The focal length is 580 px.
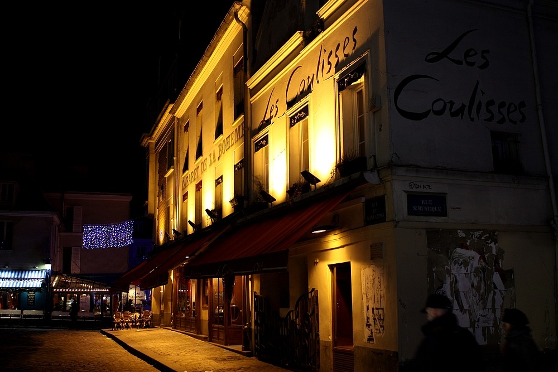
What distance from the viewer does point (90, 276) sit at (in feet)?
137

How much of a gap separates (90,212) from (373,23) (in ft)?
135

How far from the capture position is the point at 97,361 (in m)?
16.0

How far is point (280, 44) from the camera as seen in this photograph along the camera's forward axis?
49.5 feet

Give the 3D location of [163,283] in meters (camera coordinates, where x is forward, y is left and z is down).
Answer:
(17.72, 3.53, 2.96)

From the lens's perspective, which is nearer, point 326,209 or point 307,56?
point 326,209

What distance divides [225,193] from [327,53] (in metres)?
8.52

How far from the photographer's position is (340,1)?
38.4ft

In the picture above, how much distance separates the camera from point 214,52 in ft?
69.7

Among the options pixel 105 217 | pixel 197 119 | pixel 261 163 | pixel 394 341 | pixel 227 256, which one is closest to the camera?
pixel 394 341

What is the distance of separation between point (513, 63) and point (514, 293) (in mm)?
4348

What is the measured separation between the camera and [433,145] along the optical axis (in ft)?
32.9

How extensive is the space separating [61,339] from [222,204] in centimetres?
1054

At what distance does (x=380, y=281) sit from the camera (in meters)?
9.79

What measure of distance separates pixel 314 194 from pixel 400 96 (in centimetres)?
288

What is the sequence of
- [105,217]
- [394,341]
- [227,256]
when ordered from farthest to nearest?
1. [105,217]
2. [227,256]
3. [394,341]

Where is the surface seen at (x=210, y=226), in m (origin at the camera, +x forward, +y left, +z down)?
(19.84, 2.34, 1.37)

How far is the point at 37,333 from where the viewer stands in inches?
1181

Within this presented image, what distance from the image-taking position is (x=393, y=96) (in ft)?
32.6

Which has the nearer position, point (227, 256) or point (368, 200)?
point (368, 200)

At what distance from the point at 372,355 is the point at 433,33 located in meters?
5.79

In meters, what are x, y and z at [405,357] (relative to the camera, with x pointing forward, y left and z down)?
(9.13, -1.99, 2.69)

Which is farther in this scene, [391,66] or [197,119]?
[197,119]
